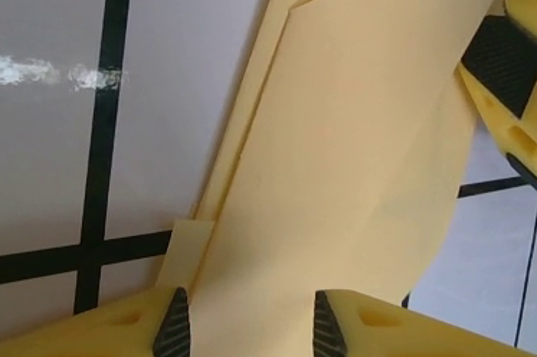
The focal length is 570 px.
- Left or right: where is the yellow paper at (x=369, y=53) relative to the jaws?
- Easy: right.
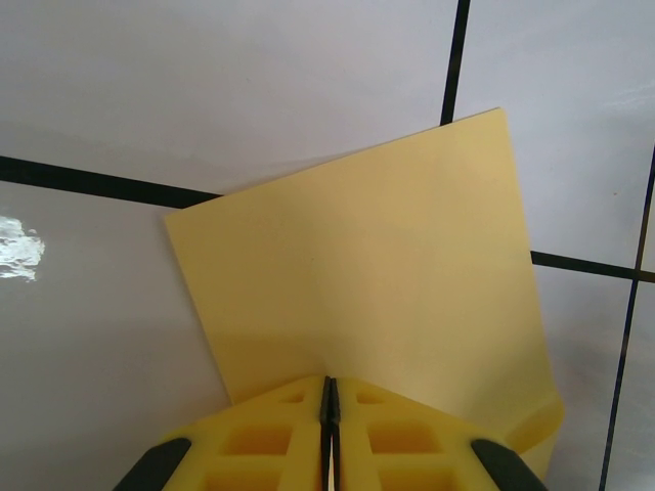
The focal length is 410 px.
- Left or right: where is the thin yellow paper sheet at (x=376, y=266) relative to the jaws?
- Easy: right.
